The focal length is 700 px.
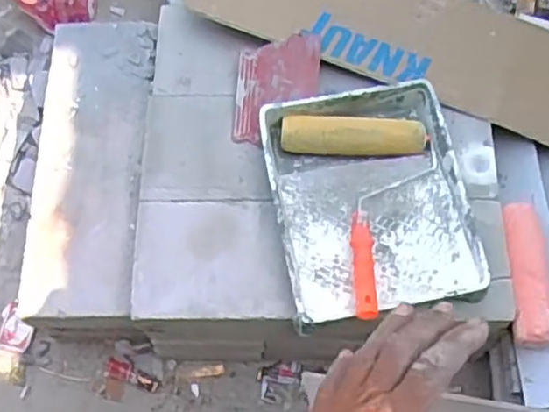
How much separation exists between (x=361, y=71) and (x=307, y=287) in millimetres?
402

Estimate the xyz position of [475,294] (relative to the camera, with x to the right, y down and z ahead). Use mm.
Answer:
(299, 131, 1046)

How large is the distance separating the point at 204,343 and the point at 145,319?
9.95 inches

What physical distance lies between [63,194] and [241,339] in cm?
42.3

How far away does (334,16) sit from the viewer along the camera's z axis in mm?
1219

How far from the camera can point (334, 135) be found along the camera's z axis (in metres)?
1.149

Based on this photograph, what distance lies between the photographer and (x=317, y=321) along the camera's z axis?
1.027m

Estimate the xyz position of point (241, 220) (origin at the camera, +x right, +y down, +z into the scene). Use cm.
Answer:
(-5.3, 2.3, 112.7)

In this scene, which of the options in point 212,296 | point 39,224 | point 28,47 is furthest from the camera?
point 28,47

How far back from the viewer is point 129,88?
1.320 m

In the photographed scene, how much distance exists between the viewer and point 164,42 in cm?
124.5

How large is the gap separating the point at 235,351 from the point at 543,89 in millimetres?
739

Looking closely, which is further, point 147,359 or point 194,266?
point 147,359

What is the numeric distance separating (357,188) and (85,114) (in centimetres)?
53.7

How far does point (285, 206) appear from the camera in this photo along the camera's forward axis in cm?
109.3

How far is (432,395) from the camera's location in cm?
43.4

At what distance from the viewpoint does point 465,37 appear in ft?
4.133

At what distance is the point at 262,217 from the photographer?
1.135 meters

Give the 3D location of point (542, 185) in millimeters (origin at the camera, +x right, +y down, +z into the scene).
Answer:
(455, -35, 1197)

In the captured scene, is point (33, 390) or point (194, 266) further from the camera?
point (33, 390)

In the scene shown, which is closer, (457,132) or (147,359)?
(457,132)

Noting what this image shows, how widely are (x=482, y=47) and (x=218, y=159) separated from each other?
518 mm

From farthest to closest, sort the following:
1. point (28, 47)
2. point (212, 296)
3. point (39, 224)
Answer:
point (28, 47) → point (39, 224) → point (212, 296)
